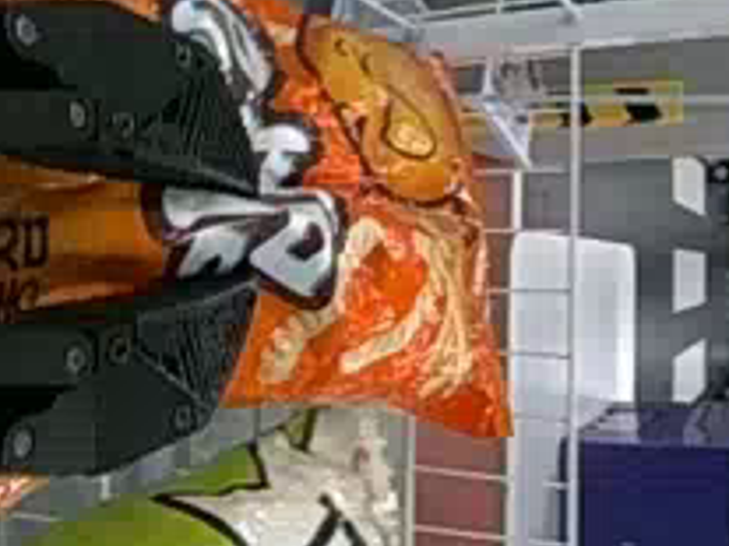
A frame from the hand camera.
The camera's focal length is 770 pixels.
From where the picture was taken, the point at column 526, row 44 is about 33.5 cm away.
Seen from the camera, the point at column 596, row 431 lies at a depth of 100.6 cm.
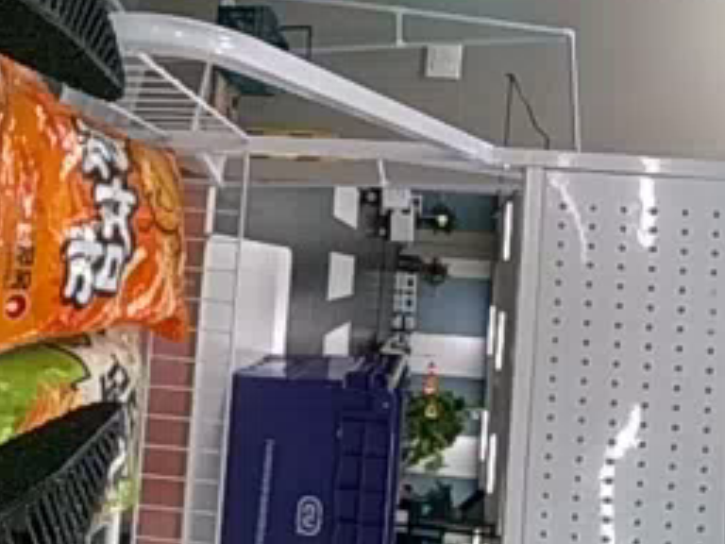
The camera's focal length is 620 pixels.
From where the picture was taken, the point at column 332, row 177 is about 233.7 cm away.
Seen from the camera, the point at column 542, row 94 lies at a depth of 209.0 cm.
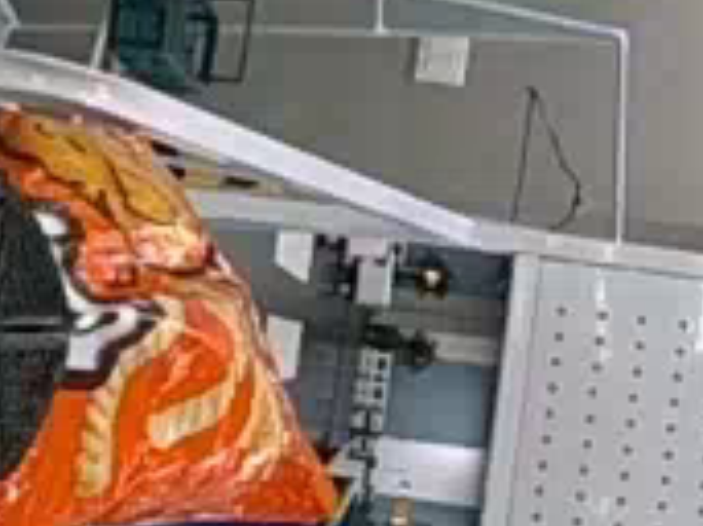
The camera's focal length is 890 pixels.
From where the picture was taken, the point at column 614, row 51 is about 219.6 cm away.
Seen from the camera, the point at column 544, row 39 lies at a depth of 221.0 cm.
